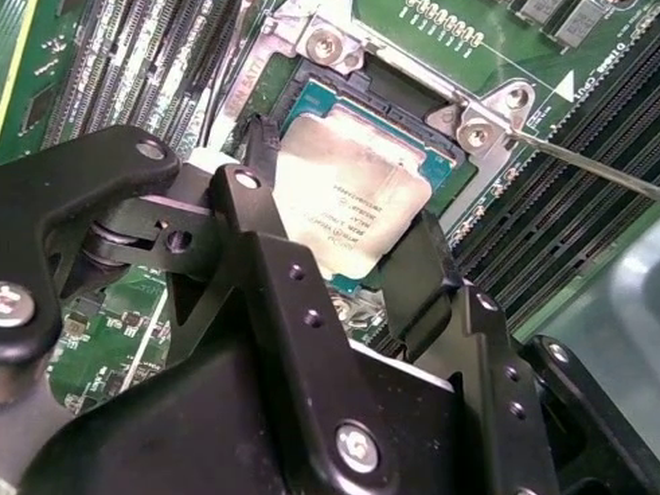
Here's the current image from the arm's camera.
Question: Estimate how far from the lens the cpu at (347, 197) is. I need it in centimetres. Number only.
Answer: 14.8

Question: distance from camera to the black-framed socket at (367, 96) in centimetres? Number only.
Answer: 13.8

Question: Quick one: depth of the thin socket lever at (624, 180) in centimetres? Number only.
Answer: 11.1

